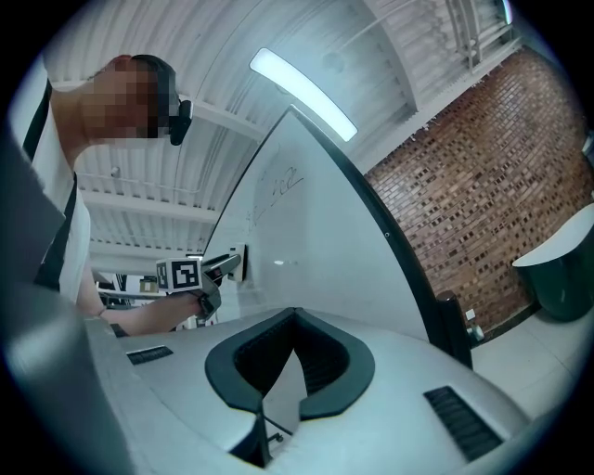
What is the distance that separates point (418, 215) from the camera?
1.300 meters

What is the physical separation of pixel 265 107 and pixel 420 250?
7.512 feet

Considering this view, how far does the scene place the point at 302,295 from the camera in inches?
8.81

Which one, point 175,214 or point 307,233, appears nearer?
point 307,233

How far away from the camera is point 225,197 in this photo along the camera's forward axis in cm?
208.0

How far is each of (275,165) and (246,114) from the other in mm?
1439

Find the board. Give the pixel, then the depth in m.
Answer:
(306, 195), 0.247 m

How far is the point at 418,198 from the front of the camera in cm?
130.2

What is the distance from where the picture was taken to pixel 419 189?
1286mm

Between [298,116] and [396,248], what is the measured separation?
397 millimetres

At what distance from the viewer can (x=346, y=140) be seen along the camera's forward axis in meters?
1.304

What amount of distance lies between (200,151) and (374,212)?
6.434 ft

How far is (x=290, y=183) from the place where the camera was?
0.286 meters

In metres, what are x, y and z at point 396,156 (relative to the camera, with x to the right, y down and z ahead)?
(1.343, -1.068, 1.487)

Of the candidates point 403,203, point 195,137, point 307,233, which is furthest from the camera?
point 403,203

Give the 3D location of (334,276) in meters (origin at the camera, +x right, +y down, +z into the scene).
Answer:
(0.053, 0.056, 0.187)

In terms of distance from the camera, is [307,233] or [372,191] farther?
[307,233]

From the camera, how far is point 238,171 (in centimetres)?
174.2
